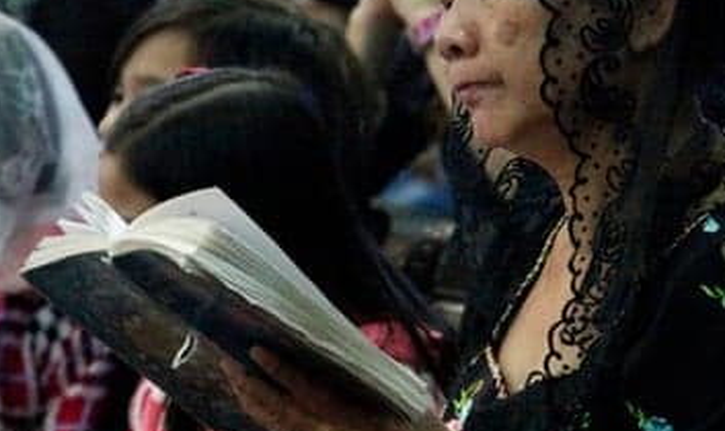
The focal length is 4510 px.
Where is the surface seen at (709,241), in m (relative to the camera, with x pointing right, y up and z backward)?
(0.24, -0.02, -3.15)

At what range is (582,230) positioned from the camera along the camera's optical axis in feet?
10.9

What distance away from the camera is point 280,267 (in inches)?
113

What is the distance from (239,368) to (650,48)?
1.41ft

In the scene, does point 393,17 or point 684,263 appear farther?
point 393,17

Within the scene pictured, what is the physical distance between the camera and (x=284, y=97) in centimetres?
431

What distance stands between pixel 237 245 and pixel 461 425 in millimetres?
601

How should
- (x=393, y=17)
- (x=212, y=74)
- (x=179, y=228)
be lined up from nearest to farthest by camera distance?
(x=179, y=228) < (x=212, y=74) < (x=393, y=17)

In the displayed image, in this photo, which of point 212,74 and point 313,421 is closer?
point 313,421

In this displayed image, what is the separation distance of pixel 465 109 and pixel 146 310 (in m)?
0.38

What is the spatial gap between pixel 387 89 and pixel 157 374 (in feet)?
8.42

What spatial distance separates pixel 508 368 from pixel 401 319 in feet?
2.75

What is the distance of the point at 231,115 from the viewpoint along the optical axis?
4.27 m

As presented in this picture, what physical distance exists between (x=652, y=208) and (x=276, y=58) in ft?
6.38

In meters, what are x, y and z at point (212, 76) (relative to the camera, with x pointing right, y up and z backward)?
(-0.15, 0.14, -4.40)

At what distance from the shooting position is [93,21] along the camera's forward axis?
7.37 metres

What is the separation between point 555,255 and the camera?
3.48 m

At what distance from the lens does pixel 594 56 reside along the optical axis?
319 cm

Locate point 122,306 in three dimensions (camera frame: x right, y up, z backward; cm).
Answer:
(-17, -7, -328)

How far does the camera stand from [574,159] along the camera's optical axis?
3.30m

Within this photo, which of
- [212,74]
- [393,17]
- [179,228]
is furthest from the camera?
[393,17]

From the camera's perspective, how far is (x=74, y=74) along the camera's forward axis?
7.20 m

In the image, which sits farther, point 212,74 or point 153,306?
point 212,74
